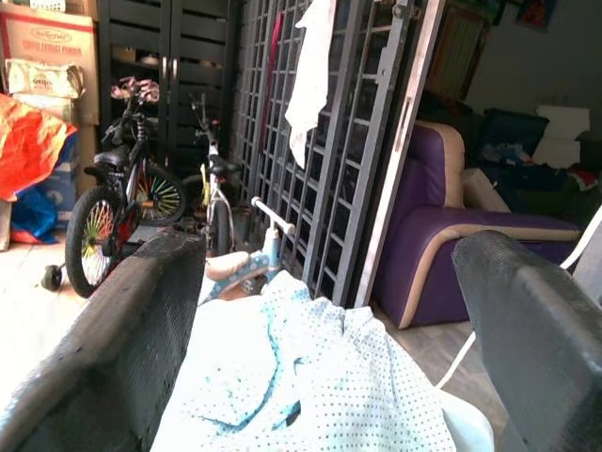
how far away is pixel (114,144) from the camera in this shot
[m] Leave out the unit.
1.659
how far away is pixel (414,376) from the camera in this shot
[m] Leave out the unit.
0.384
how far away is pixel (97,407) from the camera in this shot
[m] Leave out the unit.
0.059
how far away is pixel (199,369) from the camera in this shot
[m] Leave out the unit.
0.337
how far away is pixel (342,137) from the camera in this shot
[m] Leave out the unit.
1.222
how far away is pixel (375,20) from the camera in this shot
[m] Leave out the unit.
1.092
